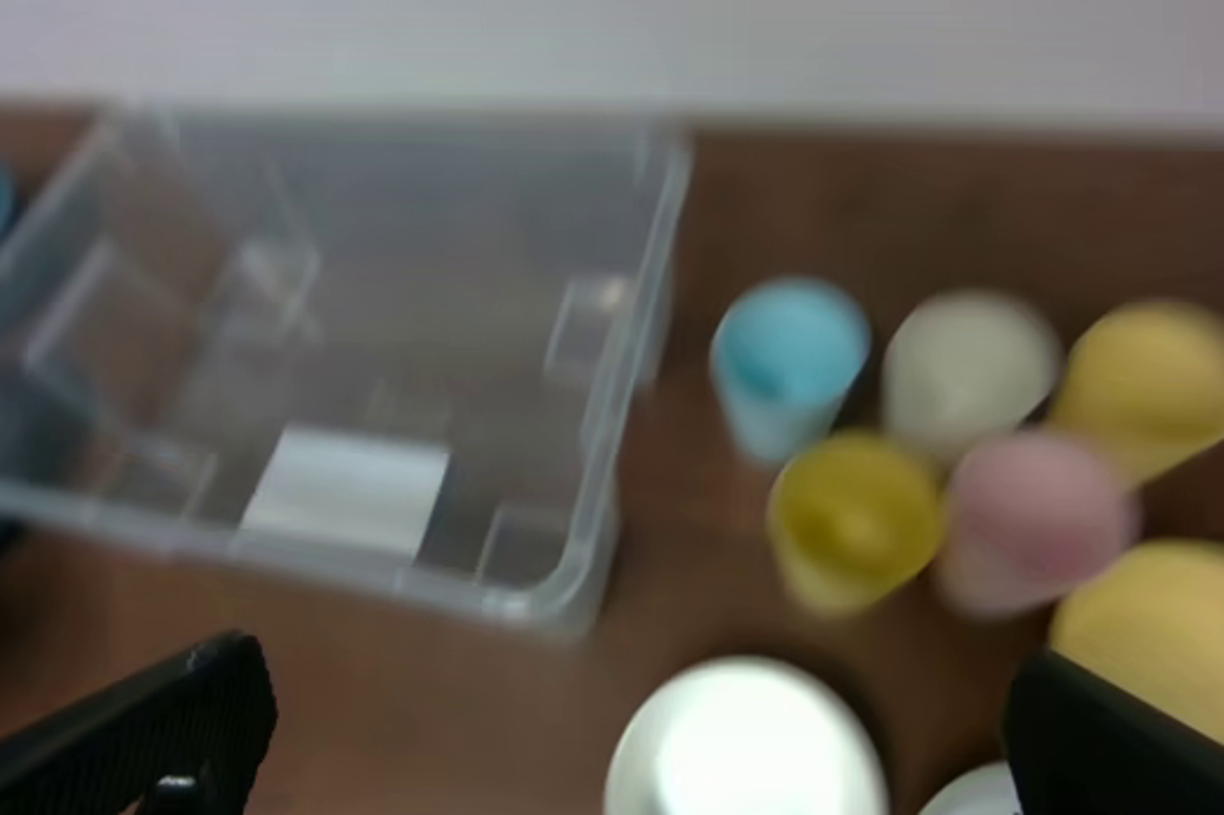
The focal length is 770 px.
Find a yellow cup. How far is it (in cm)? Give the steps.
Position in the image: (1161, 393)
Edge pixels: (1092, 327), (1211, 445)
Size in the image = sqrt((1211 - 1092)^2 + (445 - 327)^2) = 168 px
Physical size: about 7.3 cm
Depth = focal length * physical size / size in the image = 770 * 7.3 / 168 = 33.5 cm
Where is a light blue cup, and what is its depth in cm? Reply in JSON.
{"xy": [792, 331], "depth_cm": 41.8}
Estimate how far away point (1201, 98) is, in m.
0.52
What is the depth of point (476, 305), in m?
0.53
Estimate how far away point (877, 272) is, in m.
0.51
